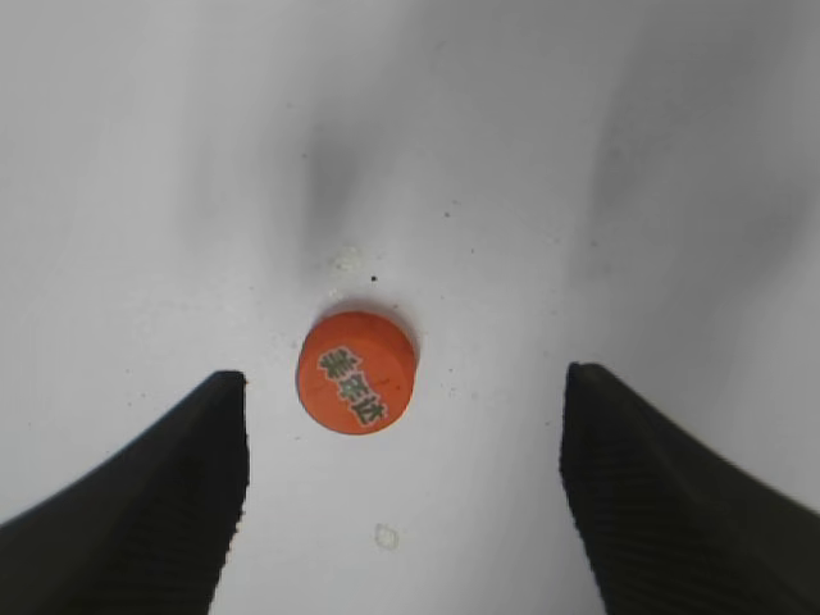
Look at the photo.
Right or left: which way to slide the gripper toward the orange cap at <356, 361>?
left
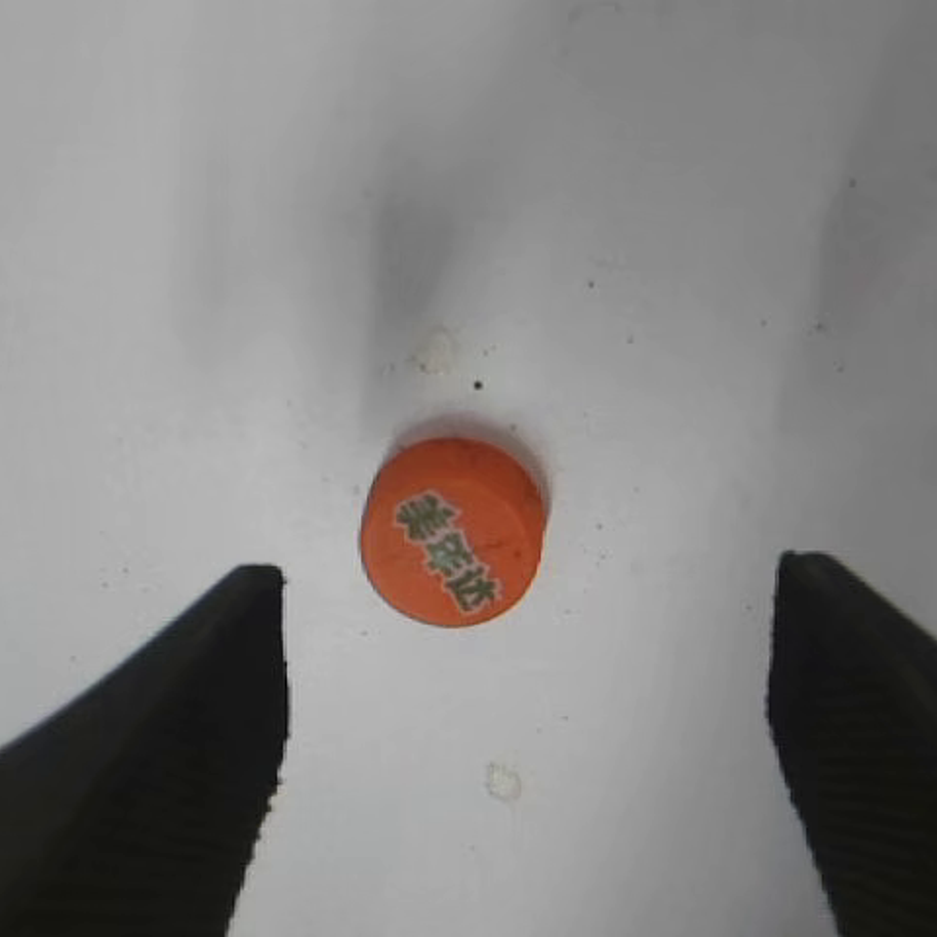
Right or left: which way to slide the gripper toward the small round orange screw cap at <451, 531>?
left
